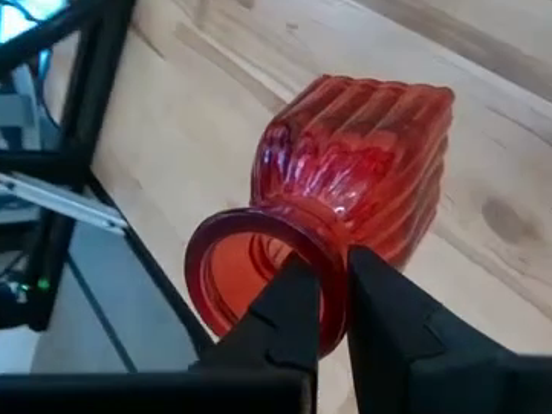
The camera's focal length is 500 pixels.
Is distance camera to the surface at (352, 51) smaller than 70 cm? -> yes
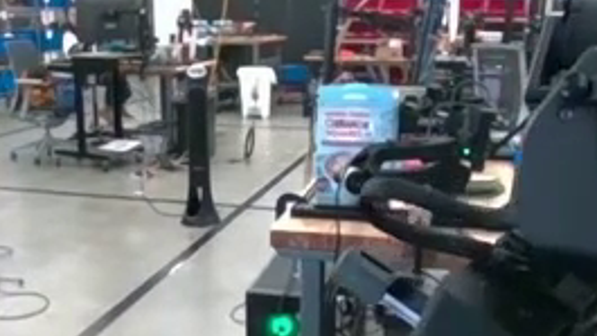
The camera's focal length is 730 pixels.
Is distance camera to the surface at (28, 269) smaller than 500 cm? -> yes
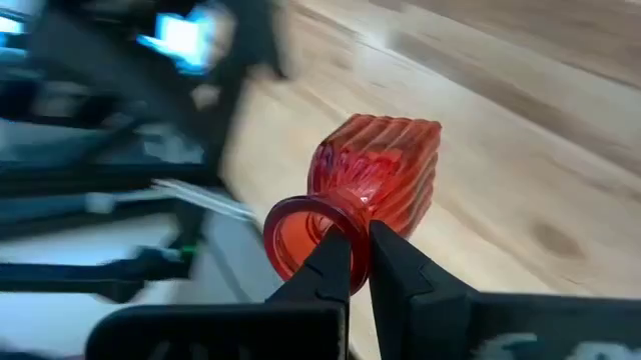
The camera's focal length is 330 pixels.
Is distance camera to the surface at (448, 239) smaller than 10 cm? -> no
